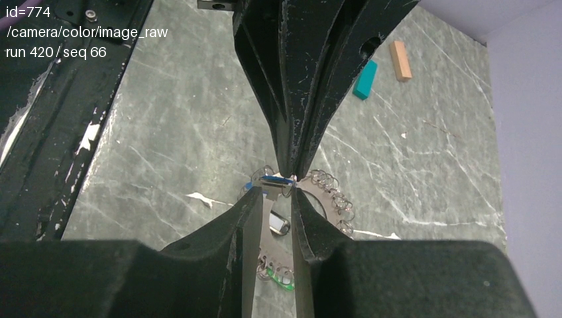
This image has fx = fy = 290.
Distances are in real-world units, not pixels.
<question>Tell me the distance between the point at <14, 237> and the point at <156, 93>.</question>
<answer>19.5 centimeters</answer>
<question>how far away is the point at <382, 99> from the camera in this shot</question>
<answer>50.6 centimeters</answer>
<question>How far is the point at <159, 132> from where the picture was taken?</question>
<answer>33.7 centimeters</answer>
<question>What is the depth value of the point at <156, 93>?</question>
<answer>34.6 centimeters</answer>
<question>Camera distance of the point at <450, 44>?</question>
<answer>64.2 centimeters</answer>
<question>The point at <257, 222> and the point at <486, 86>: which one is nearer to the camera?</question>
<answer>the point at <257, 222></answer>
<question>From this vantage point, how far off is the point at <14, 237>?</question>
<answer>25.9 centimeters</answer>
